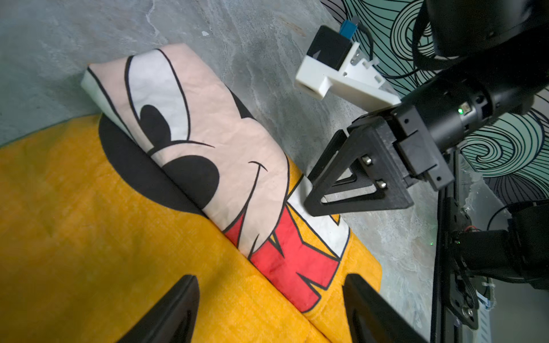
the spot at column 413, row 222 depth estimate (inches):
12.1
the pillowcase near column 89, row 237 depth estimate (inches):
4.7
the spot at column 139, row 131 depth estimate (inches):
5.5
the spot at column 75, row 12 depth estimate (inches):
7.1
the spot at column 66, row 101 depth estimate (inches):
6.1
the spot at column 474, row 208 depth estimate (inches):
16.4
